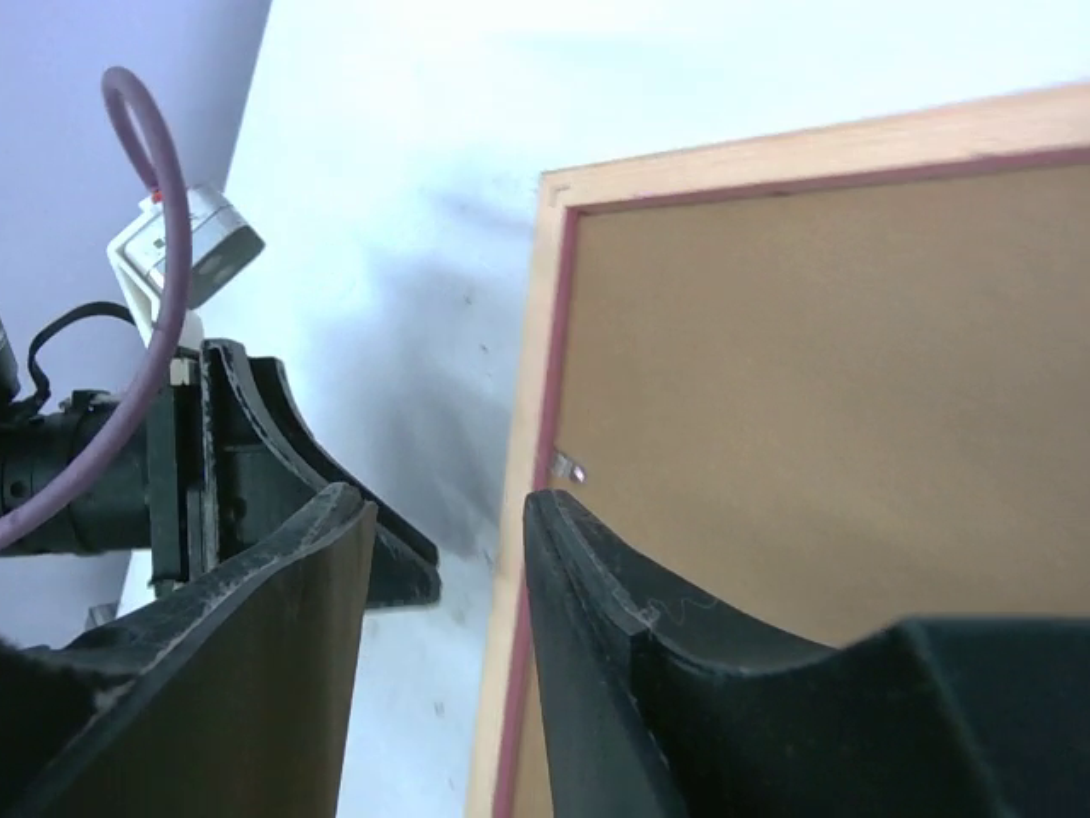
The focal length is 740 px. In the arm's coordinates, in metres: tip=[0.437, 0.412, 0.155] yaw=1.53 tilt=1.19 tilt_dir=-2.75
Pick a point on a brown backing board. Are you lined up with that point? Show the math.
Brown backing board: at (869, 374)
Spot straight below the gripper: (751, 500)
Offset right in the image ≈ 0.038 m
Offset up in the image ≈ 0.038 m
Image right, in the arm's axes = (cos(yaw), sin(yaw)) = (cos(1.53), sin(1.53)) = (0.041, 0.999)
Image up, in the arm's axes = (-sin(yaw), cos(yaw)) = (-0.999, 0.041)
Move = offset right × image right + offset up × image up = 0.038 × (0.041, 0.999) + 0.038 × (-0.999, 0.041) = (-0.036, 0.040) m
New position = tip + move = (0.437, 0.412) + (-0.036, 0.040) = (0.401, 0.452) m
Length of the move = √((-0.036)² + 0.040²) = 0.054 m
Lined up (within 0.02 m)? 0.054 ≥ 0.02, so no
